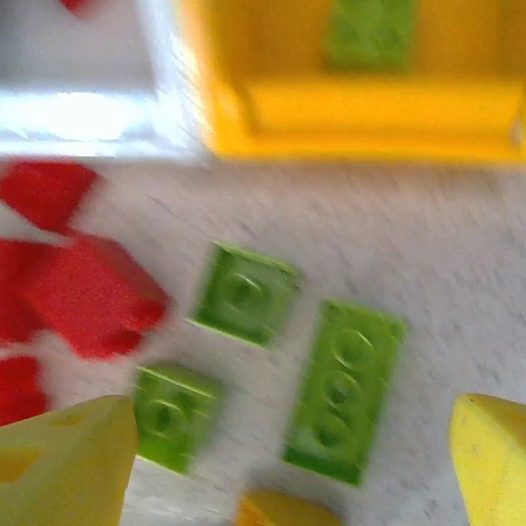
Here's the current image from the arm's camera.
Q: How much more forward travel do the fingers need to be level with the white container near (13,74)? Roughly is fine.
A: 159 mm
Q: Estimate how much forward motion is left before the fingertips draw level with the yellow bin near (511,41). Roughly is fine.
A: 118 mm
Q: How far ahead of the fingertips is the red lego near (46,191), measured along the gripper's pointing direction? Roughly is fine.
A: 109 mm
Q: In the wrist view, how should the gripper be shifted to sit in line with the red lego near (46,191)? Roughly is fine.
A: Left: 99 mm, then up: 10 mm
Q: What move in the plane perpendicular to the gripper's axis makes the tool tip face the yellow bin head-on? Roughly is fine.
A: Right: 82 mm, then up: 66 mm
Q: For the gripper to line up with the white container, what vertical move in the gripper frame is needed? Roughly is fine.
A: Up: 51 mm
